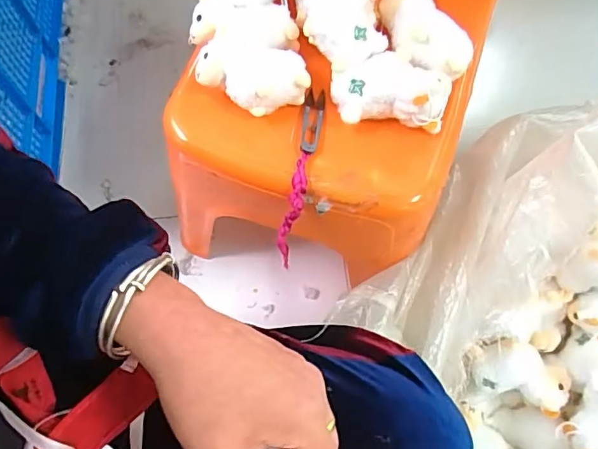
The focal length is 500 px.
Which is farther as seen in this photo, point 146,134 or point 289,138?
point 146,134

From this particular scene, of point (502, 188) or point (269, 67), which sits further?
point (502, 188)

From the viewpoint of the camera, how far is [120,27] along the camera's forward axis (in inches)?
38.87

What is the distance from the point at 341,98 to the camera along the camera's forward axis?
55.3 centimetres

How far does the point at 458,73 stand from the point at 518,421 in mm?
464

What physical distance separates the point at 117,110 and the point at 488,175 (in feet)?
2.251

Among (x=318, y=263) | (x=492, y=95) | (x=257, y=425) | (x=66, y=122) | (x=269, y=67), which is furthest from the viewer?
(x=492, y=95)

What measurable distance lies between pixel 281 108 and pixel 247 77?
66 mm

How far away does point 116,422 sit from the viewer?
324 millimetres

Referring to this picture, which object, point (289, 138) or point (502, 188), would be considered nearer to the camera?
point (289, 138)

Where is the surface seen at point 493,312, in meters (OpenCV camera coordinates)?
(0.211, 0.095, 0.570)

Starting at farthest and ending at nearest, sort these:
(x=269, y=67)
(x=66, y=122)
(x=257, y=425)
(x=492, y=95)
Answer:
(x=492, y=95) → (x=66, y=122) → (x=269, y=67) → (x=257, y=425)

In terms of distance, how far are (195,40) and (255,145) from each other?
5.50 inches

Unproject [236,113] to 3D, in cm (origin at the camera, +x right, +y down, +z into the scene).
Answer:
(-7.1, -12.5, 55.8)

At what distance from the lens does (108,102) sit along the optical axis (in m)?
0.952

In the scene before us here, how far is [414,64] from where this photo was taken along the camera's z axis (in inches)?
21.74

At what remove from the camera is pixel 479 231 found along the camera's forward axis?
0.630m

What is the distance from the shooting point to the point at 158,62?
37.96 inches

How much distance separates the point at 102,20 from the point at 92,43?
68mm

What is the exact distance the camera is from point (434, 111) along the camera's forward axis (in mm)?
528

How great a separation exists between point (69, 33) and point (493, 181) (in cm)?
83.2

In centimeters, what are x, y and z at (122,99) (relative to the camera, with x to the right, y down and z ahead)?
(-34.5, -24.4, 95.6)

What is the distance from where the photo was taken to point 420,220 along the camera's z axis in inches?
21.98
